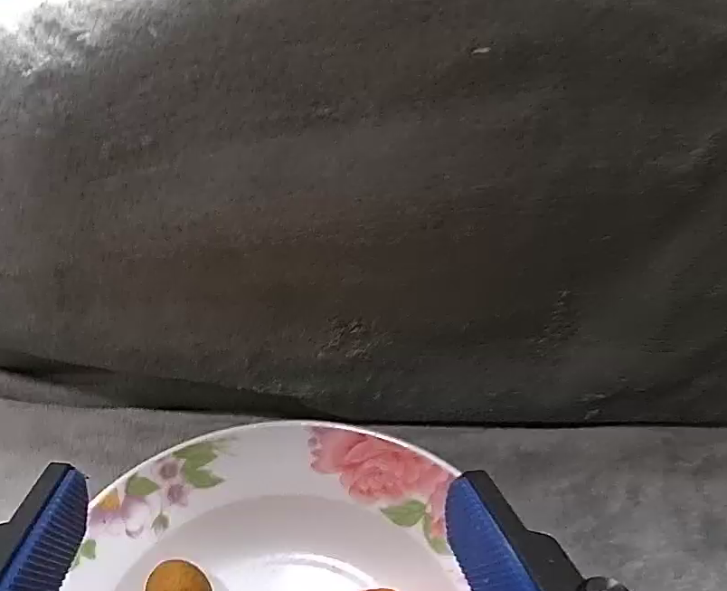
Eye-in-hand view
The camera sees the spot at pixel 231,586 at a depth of 0.182 meters.
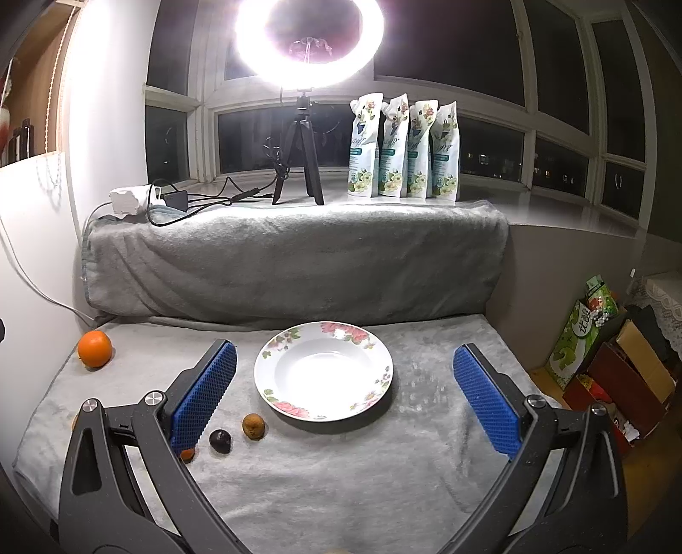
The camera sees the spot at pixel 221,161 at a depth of 1.050 meters.
